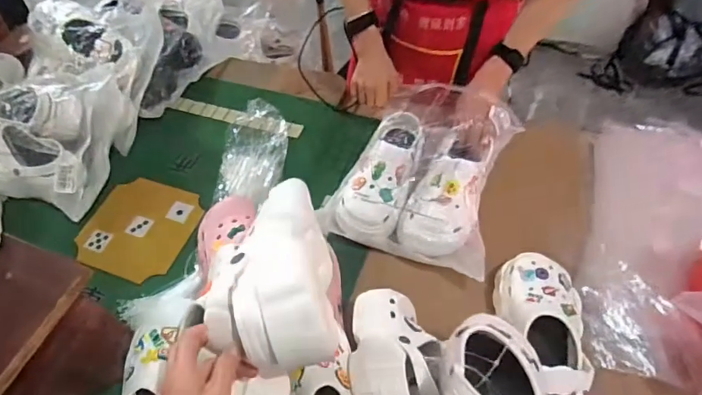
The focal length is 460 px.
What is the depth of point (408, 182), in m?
0.763
